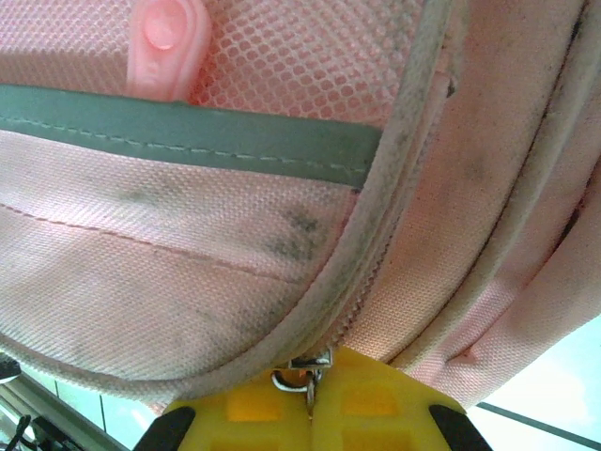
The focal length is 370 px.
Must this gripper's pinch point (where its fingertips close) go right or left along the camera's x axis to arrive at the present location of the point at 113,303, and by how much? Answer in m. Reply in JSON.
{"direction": "left", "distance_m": 0.040}

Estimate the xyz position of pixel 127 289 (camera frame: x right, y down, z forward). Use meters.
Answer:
(-0.035, 0.012, 0.075)

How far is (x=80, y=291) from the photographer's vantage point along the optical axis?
0.077 m

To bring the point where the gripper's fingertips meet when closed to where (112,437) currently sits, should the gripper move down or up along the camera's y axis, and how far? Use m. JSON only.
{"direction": "down", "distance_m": 0.193}

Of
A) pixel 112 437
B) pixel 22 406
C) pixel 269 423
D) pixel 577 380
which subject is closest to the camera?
pixel 269 423

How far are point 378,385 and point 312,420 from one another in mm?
17

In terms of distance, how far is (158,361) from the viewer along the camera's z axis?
0.236 ft

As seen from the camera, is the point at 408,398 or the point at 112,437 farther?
the point at 112,437

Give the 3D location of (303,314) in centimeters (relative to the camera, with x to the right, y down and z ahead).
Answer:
(0.1, 1.5, 6.4)

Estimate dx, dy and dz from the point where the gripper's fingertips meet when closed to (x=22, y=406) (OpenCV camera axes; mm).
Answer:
(-402, 220, 436)

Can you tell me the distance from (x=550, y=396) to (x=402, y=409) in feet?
0.465

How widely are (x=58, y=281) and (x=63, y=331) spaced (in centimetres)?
1.1

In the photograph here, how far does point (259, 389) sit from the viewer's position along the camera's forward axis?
71mm

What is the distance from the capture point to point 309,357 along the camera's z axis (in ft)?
0.236

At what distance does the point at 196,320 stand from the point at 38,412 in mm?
589

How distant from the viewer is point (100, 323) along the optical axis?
0.249 ft

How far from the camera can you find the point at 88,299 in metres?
0.076

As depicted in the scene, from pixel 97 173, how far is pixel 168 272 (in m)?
0.024

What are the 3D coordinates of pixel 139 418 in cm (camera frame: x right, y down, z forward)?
(-15.7, 18.4, 35.8)

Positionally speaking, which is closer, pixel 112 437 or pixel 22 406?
pixel 112 437

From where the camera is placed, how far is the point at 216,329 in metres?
0.069

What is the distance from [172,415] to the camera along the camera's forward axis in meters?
0.061

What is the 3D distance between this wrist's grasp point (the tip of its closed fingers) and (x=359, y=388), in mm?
25

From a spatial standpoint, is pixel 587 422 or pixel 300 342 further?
pixel 587 422

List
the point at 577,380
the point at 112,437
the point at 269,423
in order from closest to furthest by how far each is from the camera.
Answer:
1. the point at 269,423
2. the point at 577,380
3. the point at 112,437

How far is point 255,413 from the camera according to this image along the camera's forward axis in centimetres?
6.5
